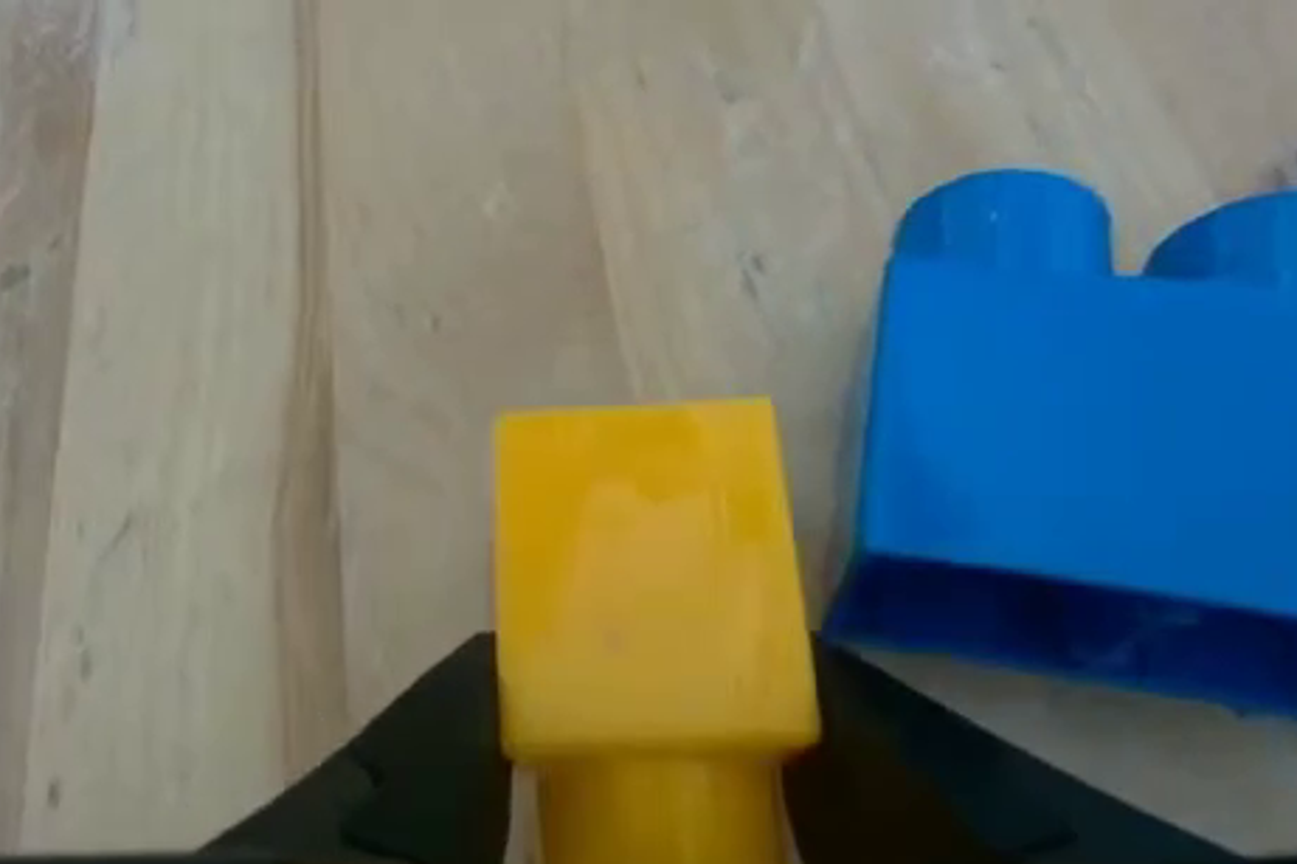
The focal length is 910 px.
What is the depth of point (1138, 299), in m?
0.099
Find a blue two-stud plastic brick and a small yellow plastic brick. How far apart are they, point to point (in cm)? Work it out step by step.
Blue two-stud plastic brick: pixel (1154, 468), depth ≈ 9.1 cm
Small yellow plastic brick: pixel (654, 665), depth ≈ 9.0 cm
Gap in the image plane ≈ 5.4 cm
Depth gap = 9.1 - 9.0 = 0.1 cm
Straight-line distance = √(gap in the image plane² + depth gap²) = √(5.4² + 0.1²) = 5.4 cm
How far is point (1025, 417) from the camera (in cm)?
9.5
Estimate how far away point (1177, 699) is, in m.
0.110
